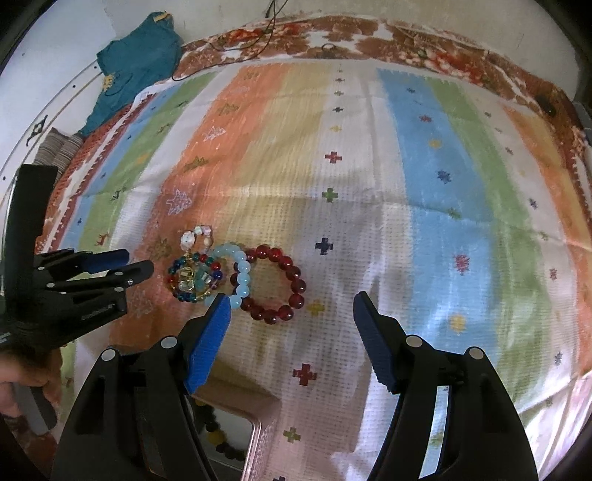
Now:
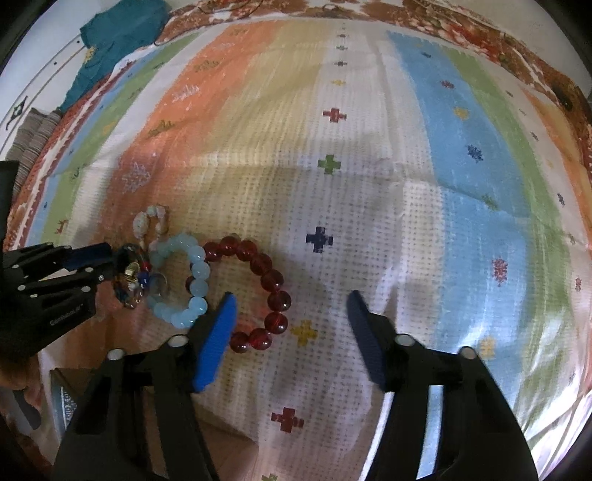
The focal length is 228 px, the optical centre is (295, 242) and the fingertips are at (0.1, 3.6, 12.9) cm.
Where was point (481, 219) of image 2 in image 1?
[444, 226]
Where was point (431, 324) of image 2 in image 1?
[406, 301]
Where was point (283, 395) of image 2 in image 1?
[302, 354]
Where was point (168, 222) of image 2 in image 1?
[213, 237]
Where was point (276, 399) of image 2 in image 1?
[297, 357]
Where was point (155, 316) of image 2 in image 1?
[203, 305]
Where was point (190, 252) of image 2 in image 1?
[235, 255]
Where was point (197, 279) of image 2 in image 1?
[242, 272]
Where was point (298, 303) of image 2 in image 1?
[311, 288]
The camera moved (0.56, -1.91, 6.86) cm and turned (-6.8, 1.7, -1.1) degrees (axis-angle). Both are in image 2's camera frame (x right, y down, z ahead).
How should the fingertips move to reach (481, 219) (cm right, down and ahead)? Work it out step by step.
Match in image 1: (444, 226)
Lens distortion: too large to triangulate
Estimated depth ≈ 13.3 cm
Right of the camera ≈ 14.5 cm
Down from the camera ≈ -1.8 cm
Offset = (right, down, depth) − fingertips = (14.5, -1.8, 13.3) − (0.1, 3.6, 12.9) = (14.4, -5.4, 0.4) cm
Would the fingertips close on that exact spot? no
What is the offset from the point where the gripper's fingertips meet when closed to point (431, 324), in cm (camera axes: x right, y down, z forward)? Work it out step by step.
Match in image 1: (406, 301)
Lens distortion: too large to triangulate
Estimated depth ≈ 11.6 cm
Right of the camera ≈ 8.4 cm
Down from the camera ≈ 5.1 cm
Offset = (right, down, depth) − fingertips = (8.4, 5.1, 11.6) − (0.1, 3.6, 12.9) = (8.3, 1.5, -1.3) cm
Would the fingertips close on that exact spot? no
